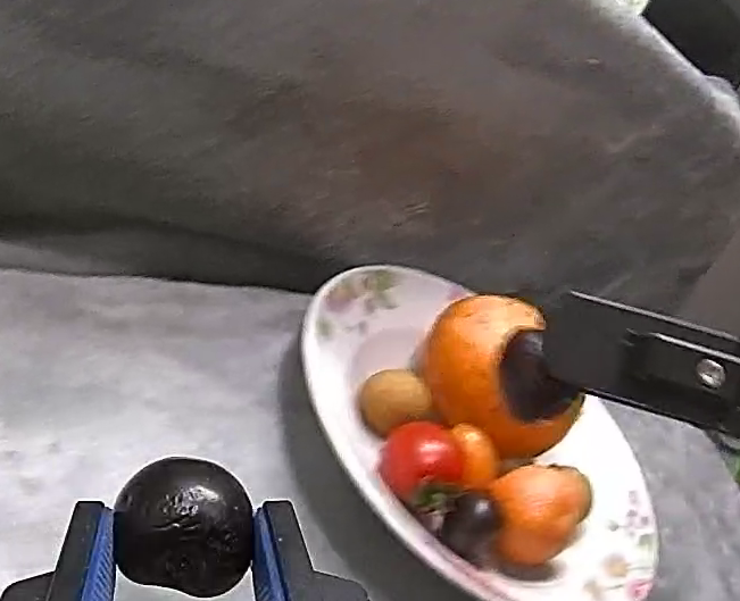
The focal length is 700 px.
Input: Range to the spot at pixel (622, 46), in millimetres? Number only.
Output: 321
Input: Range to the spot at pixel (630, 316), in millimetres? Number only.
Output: 145
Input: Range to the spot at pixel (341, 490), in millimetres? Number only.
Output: 241
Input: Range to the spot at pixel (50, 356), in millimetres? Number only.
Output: 211
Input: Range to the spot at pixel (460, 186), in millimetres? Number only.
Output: 325
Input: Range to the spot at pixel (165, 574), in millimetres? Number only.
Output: 114
